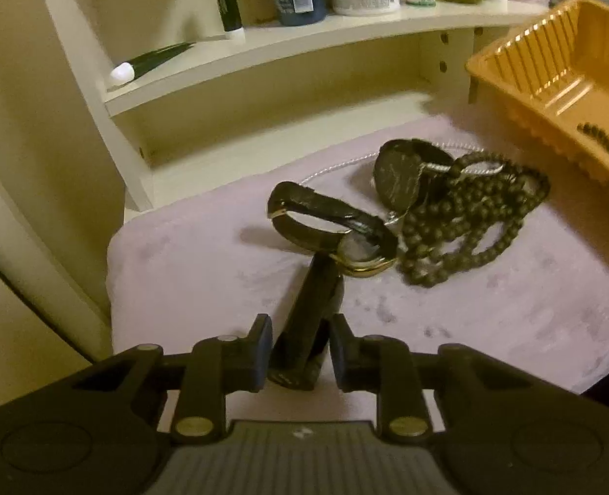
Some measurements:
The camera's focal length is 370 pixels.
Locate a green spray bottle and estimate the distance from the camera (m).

Not in this picture

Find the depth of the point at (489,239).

0.209 m

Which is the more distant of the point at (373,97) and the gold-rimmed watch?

The point at (373,97)

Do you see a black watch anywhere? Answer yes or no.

Yes

